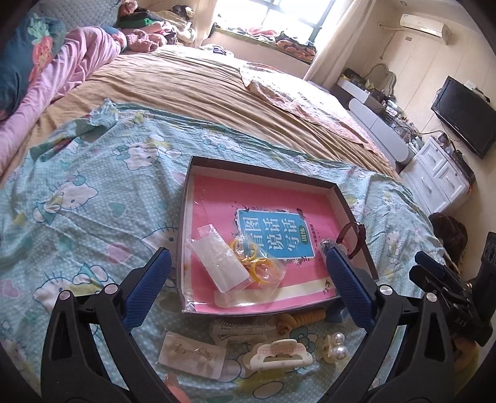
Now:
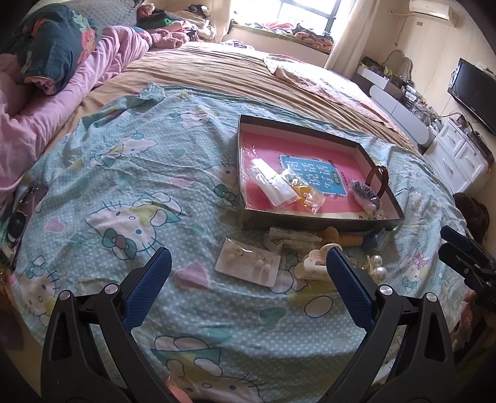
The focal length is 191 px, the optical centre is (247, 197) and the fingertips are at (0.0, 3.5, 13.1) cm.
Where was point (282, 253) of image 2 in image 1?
[228, 346]
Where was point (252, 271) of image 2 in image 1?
[196, 366]
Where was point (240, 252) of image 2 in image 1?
[181, 350]
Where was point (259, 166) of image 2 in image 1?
[206, 237]
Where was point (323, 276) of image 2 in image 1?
[272, 368]
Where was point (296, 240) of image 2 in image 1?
[244, 334]
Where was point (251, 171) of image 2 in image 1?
[196, 245]
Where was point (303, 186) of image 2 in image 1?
[260, 259]
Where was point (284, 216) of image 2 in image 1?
[229, 316]
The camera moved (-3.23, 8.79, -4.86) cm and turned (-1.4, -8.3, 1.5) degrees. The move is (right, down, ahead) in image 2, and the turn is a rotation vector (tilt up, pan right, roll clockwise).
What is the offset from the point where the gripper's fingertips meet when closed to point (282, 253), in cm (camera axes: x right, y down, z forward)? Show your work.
In image 1: (228, 346)
Lens distortion: too large to triangulate
Estimated depth ≈ 20.8 cm
Right of the camera ≈ 4.0 cm
Down from the camera ≈ 6.3 cm
From the fingertips = (right, down, depth) - fingertips = (4.0, 6.3, 20.8) - (0.0, 3.5, 13.1) = (4.0, 2.8, 7.7) cm
Between the fingers? no
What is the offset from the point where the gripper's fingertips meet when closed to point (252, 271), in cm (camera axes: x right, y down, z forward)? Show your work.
In image 1: (196, 366)
Lens distortion: too large to triangulate
Estimated depth ≈ 18.7 cm
Right of the camera ≈ 0.5 cm
Down from the camera ≈ 7.6 cm
From the fingertips = (right, down, depth) - fingertips = (0.5, 7.6, 18.7) - (0.0, 3.5, 13.1) = (0.5, 4.1, 5.6) cm
Between the fingers? no
